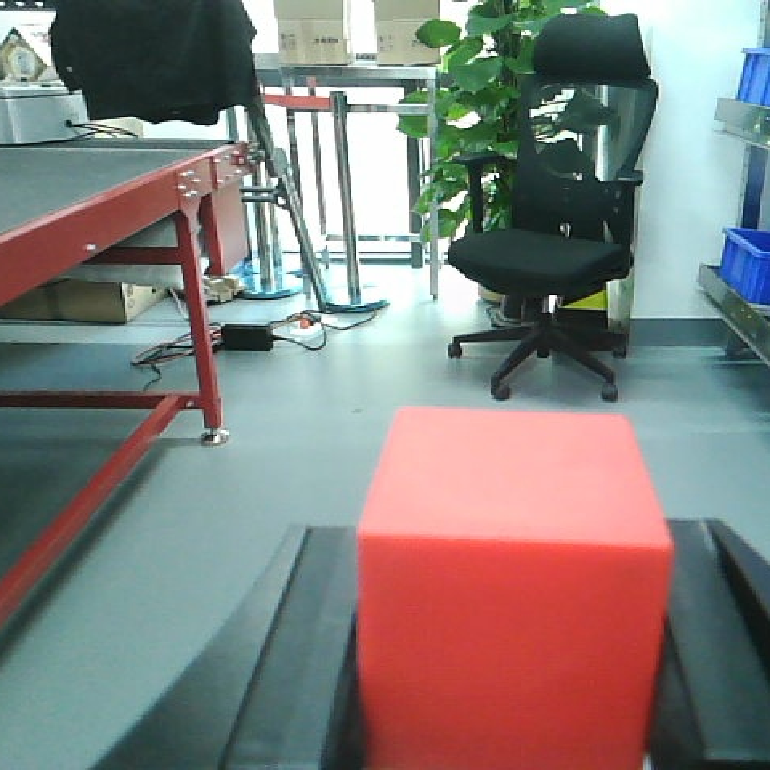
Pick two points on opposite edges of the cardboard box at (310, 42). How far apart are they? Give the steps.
True span ~ 27.1 cm
Edge pixels: (279, 42), (350, 42)
Span in pixels = 350 - 279 = 71 px
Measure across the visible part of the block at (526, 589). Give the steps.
True span ~ 3.1 cm
Edge pixels: (360, 589), (666, 589)
Span in pixels = 666 - 360 = 306 px
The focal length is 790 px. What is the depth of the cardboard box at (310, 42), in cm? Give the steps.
Depth = focal length * true span / span in pixels = 790 * 27.1 / 71 = 301.5 cm
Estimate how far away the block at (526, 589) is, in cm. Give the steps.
Depth = focal length * true span / span in pixels = 790 * 3.1 / 306 = 8.0 cm
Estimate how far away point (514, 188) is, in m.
2.765
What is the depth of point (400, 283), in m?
3.676
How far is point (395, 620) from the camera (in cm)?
8.2
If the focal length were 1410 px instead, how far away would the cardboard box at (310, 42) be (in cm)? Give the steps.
Depth = focal length * true span / span in pixels = 1410 * 27.1 / 71 = 538.2 cm
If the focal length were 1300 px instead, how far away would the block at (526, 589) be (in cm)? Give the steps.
Depth = focal length * true span / span in pixels = 1300 * 3.1 / 306 = 13.2 cm
